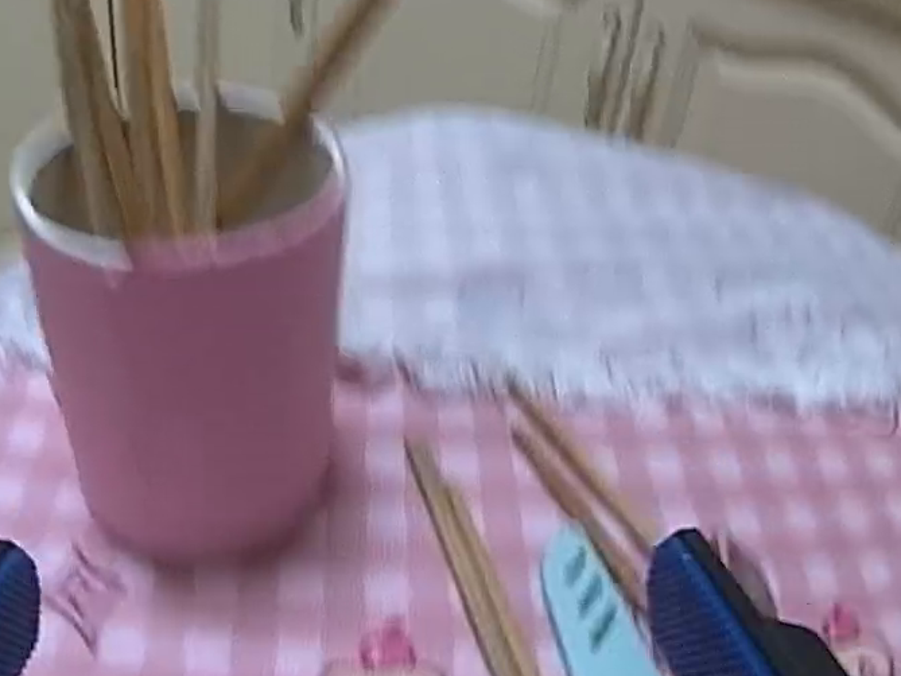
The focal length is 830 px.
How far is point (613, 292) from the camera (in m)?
0.334
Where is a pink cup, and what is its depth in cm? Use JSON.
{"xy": [194, 358], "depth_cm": 18.0}
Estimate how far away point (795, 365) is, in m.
0.302
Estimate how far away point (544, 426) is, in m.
0.276
